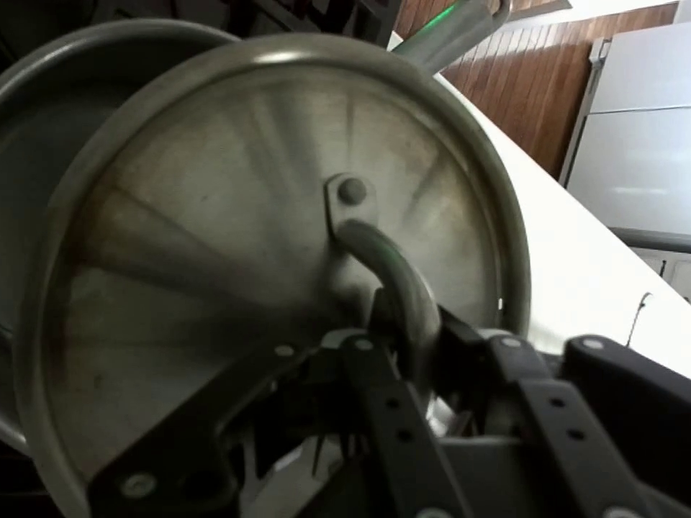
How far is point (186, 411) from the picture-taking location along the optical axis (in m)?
0.10

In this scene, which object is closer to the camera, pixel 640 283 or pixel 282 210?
pixel 282 210

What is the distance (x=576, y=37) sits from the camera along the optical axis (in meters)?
2.58

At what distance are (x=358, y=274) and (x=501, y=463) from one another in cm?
8.7

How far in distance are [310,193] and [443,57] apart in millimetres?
177

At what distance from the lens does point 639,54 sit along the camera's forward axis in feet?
8.19

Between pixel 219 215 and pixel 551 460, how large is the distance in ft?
0.37

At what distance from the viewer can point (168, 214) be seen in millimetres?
153

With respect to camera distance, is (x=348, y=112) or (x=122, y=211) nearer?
(x=122, y=211)

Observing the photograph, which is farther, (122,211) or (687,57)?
(687,57)

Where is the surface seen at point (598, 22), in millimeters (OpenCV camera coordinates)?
(1219, -1147, 2672)

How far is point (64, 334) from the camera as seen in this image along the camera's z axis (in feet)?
0.48

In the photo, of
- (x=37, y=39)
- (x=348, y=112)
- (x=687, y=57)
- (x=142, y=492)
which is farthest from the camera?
(x=687, y=57)

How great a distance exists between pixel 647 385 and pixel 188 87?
0.442 feet

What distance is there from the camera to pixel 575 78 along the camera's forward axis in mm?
2636

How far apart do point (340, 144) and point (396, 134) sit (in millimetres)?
22

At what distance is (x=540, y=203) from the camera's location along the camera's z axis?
0.68 metres

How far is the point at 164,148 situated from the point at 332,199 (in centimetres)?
5.3

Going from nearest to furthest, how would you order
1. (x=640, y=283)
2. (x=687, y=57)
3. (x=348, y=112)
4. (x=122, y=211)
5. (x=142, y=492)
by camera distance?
(x=142, y=492), (x=122, y=211), (x=348, y=112), (x=640, y=283), (x=687, y=57)

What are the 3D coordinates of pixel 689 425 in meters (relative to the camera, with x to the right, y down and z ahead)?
(0.064, 0.031, 0.104)

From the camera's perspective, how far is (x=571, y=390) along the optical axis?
0.342 feet

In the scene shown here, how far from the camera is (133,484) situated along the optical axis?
3.20 inches

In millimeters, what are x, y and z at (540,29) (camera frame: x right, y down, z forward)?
(840, -996, 2372)
